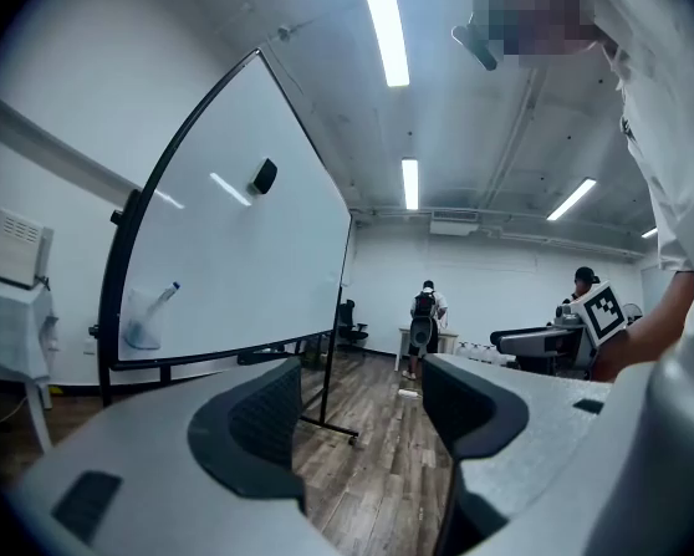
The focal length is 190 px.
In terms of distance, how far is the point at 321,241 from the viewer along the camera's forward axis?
1.02m

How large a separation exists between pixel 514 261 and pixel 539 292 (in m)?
0.95

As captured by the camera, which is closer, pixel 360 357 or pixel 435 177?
pixel 435 177

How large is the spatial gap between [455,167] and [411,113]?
1.30 metres

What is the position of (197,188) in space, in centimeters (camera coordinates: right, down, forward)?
(-35.6, -20.2, 35.5)

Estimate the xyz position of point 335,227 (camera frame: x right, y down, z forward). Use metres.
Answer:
(-0.078, -0.327, 1.179)

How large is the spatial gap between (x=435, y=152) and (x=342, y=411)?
3671 mm

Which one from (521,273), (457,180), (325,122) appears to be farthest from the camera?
(521,273)

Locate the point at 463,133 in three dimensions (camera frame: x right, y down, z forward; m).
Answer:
(1.599, -2.022, 1.912)

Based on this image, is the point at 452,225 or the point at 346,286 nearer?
the point at 452,225

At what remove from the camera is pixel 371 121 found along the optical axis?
6.771 feet

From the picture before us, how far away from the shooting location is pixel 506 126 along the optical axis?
5.030ft

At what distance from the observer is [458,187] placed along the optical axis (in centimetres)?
302.2

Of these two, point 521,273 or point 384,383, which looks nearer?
point 384,383

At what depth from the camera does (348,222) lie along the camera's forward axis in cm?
143.9

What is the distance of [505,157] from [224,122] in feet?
11.27

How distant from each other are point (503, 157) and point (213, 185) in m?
3.51

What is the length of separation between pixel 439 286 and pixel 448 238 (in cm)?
122.3

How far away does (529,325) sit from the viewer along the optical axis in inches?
119.95

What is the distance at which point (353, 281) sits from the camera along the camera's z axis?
15.429 ft

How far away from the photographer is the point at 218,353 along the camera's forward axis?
46.5 centimetres

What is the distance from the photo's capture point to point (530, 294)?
10.331 feet

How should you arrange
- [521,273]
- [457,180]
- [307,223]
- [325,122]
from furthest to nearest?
[521,273] → [457,180] → [325,122] → [307,223]
